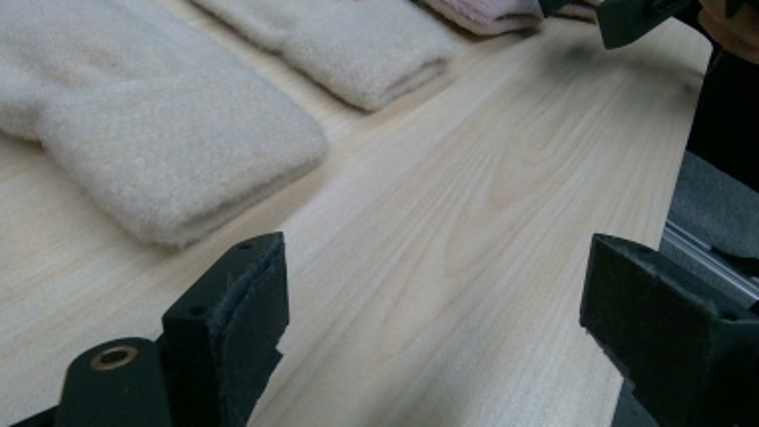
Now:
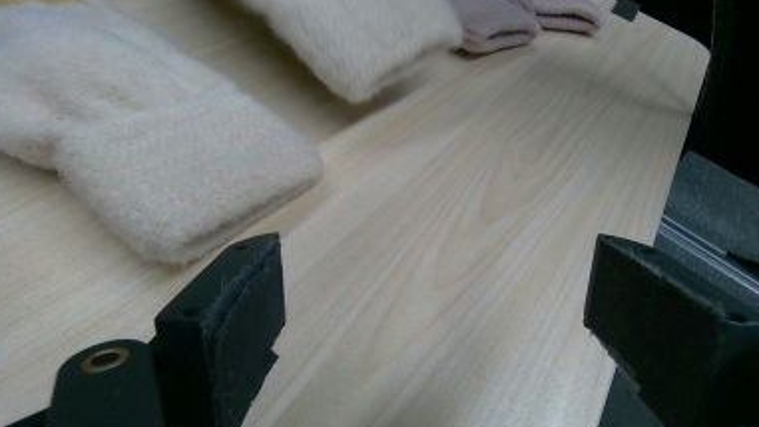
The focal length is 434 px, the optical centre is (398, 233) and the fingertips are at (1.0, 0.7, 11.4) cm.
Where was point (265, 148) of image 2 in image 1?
[268, 124]
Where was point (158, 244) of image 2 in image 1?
[154, 223]
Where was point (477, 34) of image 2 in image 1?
[484, 15]
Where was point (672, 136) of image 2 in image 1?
[678, 124]
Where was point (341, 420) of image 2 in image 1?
[350, 412]
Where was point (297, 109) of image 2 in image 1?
[299, 85]
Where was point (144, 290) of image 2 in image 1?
[137, 272]
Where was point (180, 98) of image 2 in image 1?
[176, 68]
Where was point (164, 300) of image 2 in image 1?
[160, 285]
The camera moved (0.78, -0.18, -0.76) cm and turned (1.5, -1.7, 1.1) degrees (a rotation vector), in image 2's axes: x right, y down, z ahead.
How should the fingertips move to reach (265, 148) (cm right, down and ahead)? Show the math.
Match in image 1: (268, 124)
Lens distortion: small
Without the rotation = (268, 124) rotated by (-1.5, 1.7, -1.1) degrees = (281, 139)
Shift in x = 281 − 265 = 16 px
Pixels from centre = 281 − 398 = -117 px
Depth = (focal length × move right − pixels from centre × move ahead) / shift = (434 × 0.78 − (-117) × (-0.76)) / 16 = (338.52 − 88.92) / 16 = 249.6 / 16 = 15.6 cm
Right of the camera = (x − centre x) × depth / focal length = (265 − 398) × 15.6 / 434 = -4.8 cm
Down from the camera = (y − centre y) × depth / focal length = (148 − 233) × 15.6 / 434 = -3.1 cm
From the fingertips = (right, down, depth) − fingertips = (-4.8, -3.1, 15.6) − (1.0, 0.7, 11.4) = (-5.8, -3.8, 4.2) cm
Between the fingers? no
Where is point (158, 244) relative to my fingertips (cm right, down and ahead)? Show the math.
Match in image 1: (154, 223)
Lens distortion: small
Without the rotation = (154, 223) rotated by (-1.5, 1.7, -1.1) degrees = (171, 239)
Shift in x = 171 − 158 = 13 px
Pixels from centre = 171 − 398 = -227 px
Depth = (focal length × move right − pixels from centre × move ahead) / shift = (434 × 0.78 − (-227) × (-0.76)) / 13 = (338.52 − 172.52) / 13 = 166 / 13 = 12.8 cm
Right of the camera = (x − centre x) × depth / focal length = (158 − 398) × 12.8 / 434 = -7.1 cm
Down from the camera = (y − centre y) × depth / focal length = (244 − 233) × 12.8 / 434 = 0.3 cm
From the fingertips = (right, down, depth) − fingertips = (-7.1, 0.3, 12.8) − (1.0, 0.7, 11.4) = (-8.1, -0.4, 1.4) cm
Between the fingers? no
